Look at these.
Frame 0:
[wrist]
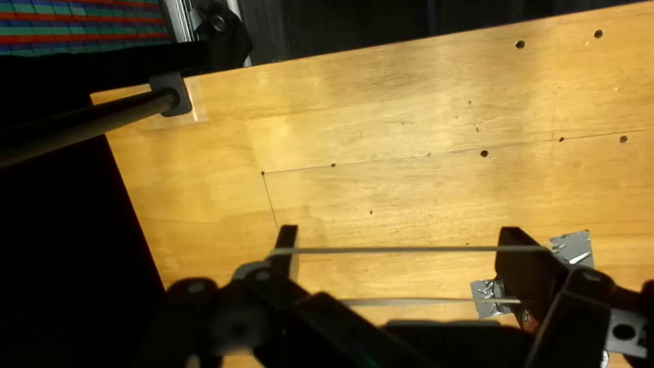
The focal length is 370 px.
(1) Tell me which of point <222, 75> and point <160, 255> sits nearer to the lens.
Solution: point <222, 75>
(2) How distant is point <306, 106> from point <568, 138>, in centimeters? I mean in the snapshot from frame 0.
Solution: 32.7
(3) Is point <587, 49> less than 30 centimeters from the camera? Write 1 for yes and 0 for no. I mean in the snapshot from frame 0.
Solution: 0
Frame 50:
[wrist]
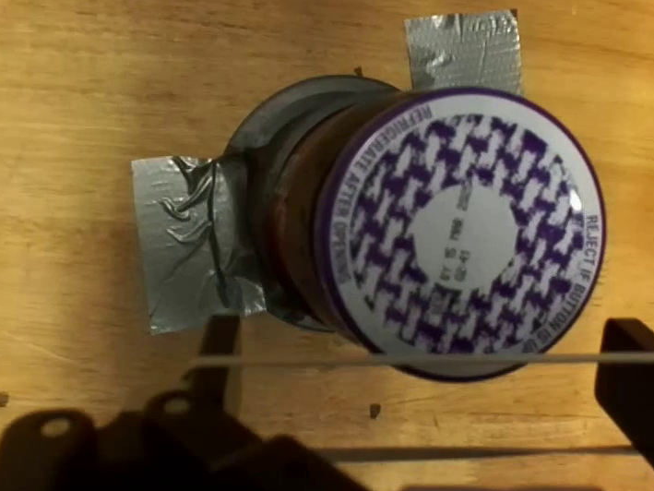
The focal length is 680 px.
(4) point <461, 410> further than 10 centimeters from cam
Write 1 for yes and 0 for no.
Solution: 1
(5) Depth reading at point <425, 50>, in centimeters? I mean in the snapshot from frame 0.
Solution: 44.5
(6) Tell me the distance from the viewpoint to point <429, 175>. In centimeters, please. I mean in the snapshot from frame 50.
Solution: 14.8
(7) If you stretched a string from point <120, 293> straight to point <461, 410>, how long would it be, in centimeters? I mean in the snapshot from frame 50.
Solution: 15.4
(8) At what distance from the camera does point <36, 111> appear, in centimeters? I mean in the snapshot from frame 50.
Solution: 25.3
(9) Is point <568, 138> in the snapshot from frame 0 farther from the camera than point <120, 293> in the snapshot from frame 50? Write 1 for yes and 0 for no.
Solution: 1
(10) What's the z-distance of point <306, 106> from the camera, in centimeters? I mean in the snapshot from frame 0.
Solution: 49.0
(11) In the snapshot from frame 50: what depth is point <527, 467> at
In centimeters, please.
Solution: 30.8
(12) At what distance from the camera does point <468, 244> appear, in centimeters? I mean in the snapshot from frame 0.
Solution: 52.4
